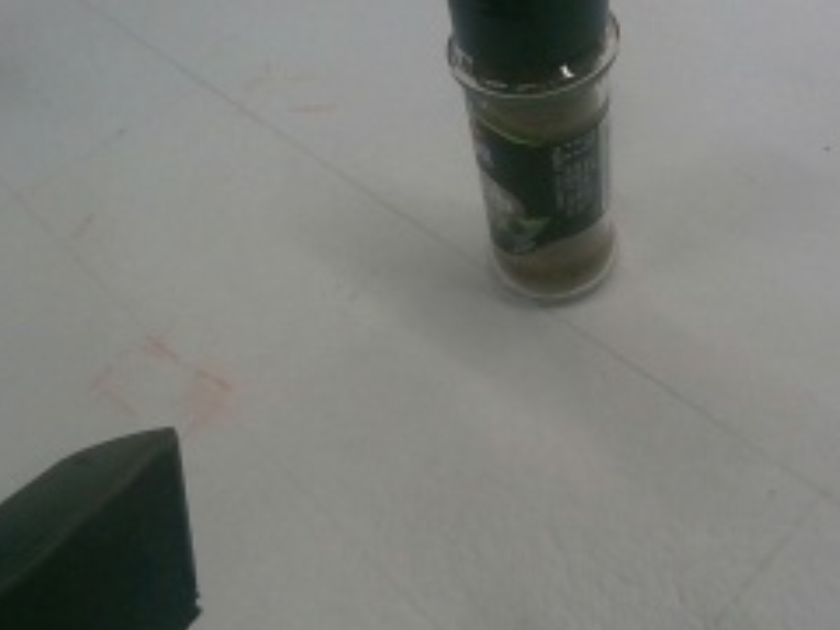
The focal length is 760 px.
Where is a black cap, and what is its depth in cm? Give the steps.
Pixel: (526, 29)
Edges: (456, 35), (603, 35)
Apparent size = 603 - 456 = 147 px
Actual size ≈ 3.3 cm
Distance from the camera = focal length * actual size / apparent size = 760 * 3.3 / 147 = 17.1 cm
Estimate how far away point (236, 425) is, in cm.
22.8
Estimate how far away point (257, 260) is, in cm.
26.6
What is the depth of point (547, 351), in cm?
22.8
